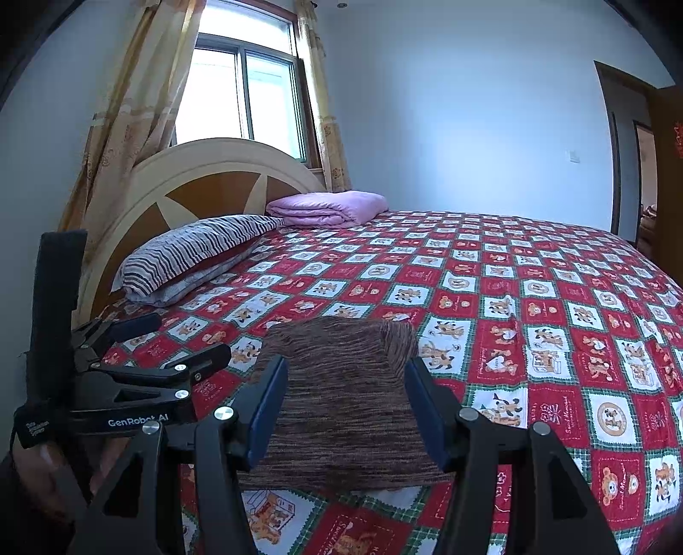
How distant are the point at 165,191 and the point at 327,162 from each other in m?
1.194

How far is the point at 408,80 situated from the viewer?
164.2 centimetres

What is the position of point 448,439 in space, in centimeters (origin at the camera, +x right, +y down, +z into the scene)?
(3.5, 4.8, 7.2)

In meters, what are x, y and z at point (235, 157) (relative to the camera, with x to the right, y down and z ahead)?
(-0.539, -0.691, 1.122)

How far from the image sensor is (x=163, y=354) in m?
0.401

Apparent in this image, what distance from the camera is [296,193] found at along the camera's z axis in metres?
1.564

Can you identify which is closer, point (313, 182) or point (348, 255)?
point (348, 255)

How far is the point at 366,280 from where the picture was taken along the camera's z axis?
0.607 m

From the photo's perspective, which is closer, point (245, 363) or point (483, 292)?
point (245, 363)

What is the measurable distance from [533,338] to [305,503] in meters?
0.391

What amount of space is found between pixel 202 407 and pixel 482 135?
238.4cm

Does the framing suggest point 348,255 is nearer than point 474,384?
No

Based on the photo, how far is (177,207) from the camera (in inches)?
36.21

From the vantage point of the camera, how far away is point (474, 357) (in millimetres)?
336

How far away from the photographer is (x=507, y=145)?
5.189 ft

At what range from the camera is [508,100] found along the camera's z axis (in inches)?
54.73

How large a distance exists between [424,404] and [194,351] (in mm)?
441

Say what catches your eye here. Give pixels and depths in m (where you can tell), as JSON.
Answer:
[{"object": "garment", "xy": [346, 384], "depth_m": 0.284}, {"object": "curtained window", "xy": [243, 98]}]
